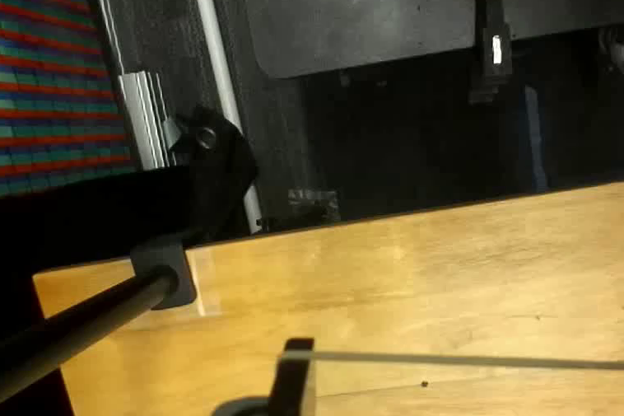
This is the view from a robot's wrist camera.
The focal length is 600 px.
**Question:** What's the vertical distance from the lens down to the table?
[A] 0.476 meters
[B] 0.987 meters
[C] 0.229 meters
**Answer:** [A]

